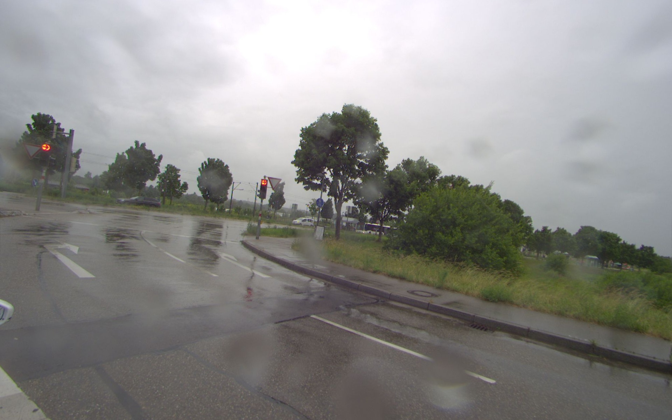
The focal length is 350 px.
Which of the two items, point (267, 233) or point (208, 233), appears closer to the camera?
point (208, 233)

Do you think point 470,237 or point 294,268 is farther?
point 470,237

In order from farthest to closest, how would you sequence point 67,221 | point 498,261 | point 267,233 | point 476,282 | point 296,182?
point 296,182, point 267,233, point 498,261, point 67,221, point 476,282

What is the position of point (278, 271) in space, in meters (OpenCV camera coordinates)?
(-1.77, 1.48, 10.24)

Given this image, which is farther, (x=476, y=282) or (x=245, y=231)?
(x=245, y=231)

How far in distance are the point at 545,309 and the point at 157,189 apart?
71.7 metres

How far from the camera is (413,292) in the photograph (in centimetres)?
886

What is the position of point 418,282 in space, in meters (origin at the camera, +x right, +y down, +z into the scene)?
(2.38, 1.81, 10.23)

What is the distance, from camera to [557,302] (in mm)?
9014

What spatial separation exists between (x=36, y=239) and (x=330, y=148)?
57.6ft

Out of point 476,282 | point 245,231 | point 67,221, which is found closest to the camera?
point 476,282

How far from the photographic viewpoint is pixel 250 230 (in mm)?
23400

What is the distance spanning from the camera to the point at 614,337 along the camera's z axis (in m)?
6.96

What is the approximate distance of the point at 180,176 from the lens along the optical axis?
220ft

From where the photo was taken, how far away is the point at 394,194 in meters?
30.7

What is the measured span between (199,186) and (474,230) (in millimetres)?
48431

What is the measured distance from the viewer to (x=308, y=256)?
14146mm

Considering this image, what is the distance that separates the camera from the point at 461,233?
18.4m

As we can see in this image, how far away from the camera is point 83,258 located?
7.56 metres

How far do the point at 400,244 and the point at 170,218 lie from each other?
59.1ft

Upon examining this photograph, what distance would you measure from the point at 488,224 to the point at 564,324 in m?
15.6

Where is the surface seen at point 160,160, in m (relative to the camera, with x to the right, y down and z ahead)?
(-26.44, -8.43, 51.64)

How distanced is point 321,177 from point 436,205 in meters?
10.2
